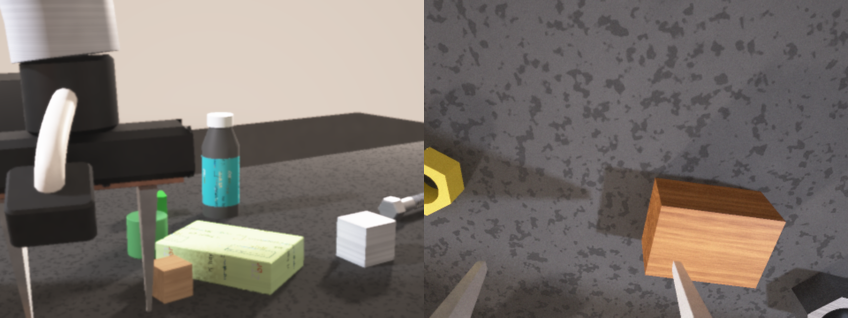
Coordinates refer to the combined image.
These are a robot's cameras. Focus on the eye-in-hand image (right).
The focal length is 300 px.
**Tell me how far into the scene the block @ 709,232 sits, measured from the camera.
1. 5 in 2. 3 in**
1

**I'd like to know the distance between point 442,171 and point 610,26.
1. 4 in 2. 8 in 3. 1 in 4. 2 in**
1

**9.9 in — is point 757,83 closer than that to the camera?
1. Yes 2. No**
1

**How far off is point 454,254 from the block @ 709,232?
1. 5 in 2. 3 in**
1

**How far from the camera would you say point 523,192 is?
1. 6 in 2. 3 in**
1

